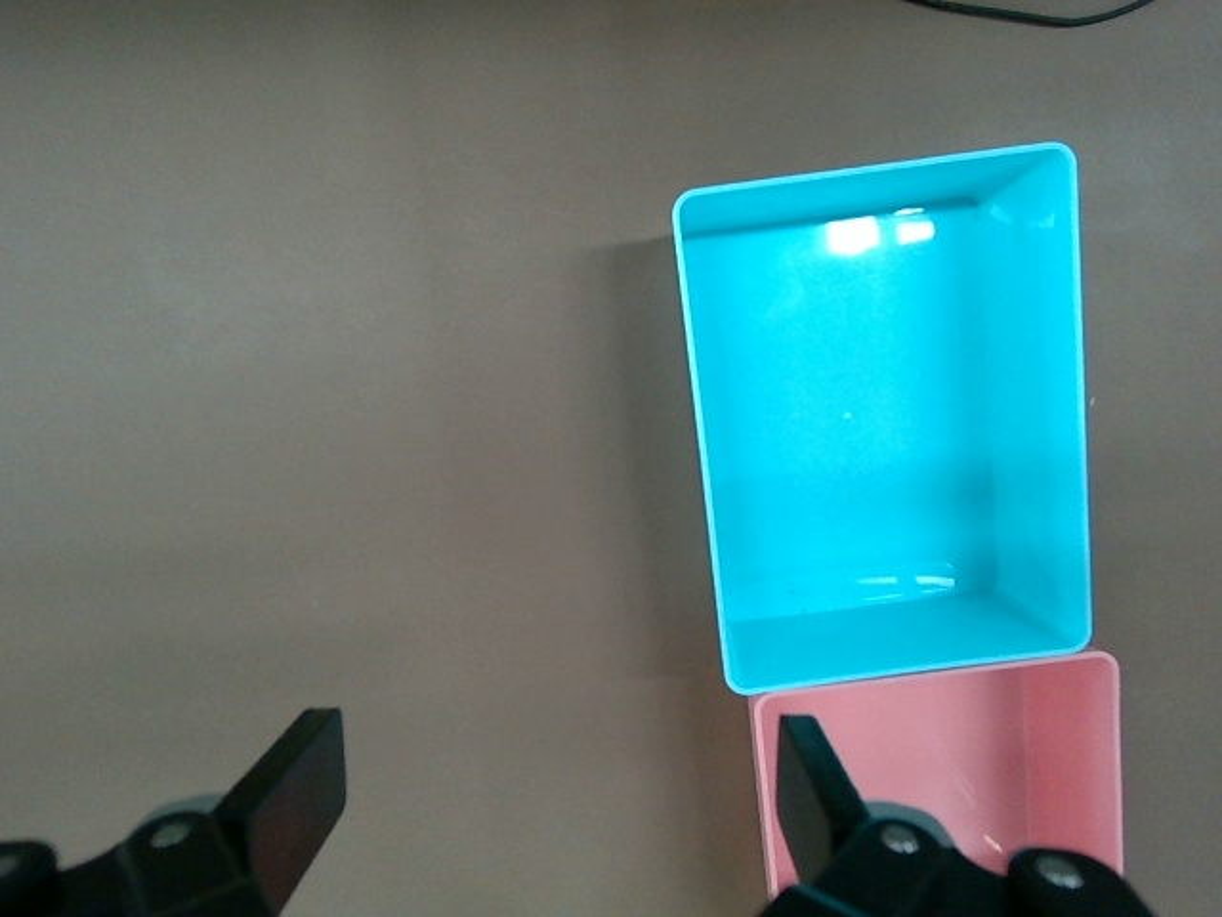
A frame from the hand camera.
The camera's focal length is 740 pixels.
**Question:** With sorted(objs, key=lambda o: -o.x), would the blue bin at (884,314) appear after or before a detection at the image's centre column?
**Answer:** before

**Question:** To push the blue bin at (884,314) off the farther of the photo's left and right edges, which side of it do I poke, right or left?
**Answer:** right

